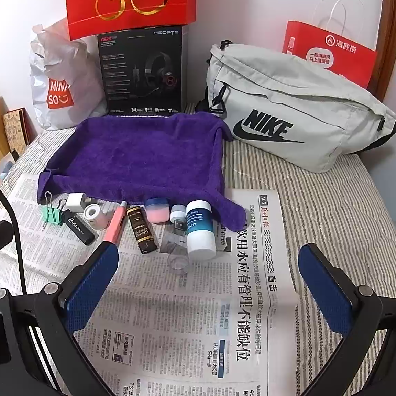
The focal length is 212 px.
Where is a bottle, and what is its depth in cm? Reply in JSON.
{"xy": [201, 229], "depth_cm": 25.9}
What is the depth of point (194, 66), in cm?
51.2
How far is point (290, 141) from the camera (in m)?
0.372
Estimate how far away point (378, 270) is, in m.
0.243
